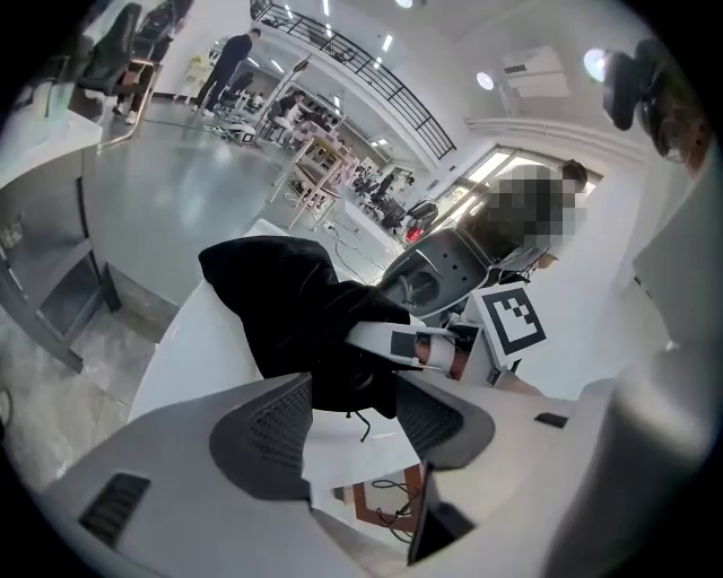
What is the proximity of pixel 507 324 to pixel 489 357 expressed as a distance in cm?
2.9

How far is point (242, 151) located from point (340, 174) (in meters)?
1.395

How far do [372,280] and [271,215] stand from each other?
3.745 ft

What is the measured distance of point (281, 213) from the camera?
1312 mm

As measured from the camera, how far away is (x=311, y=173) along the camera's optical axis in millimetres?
1118

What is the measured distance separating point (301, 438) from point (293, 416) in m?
0.024

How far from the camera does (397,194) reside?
14.598ft

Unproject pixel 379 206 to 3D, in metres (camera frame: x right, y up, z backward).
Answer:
(0.528, 2.204, -4.237)

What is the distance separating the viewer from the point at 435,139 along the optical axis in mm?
3953

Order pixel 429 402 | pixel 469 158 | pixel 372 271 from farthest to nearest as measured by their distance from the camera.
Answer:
pixel 469 158, pixel 372 271, pixel 429 402

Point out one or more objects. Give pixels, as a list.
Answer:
- soft black cloth bag (295,321)

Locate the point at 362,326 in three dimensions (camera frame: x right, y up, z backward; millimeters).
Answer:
(3, -34, -150)

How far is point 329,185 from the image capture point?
4.163 ft

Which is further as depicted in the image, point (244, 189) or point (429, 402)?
point (244, 189)

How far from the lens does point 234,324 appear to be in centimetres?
16.7

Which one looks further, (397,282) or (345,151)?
(345,151)

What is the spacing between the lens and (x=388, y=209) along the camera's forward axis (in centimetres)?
424.9

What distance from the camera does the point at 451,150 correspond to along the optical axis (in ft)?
13.809
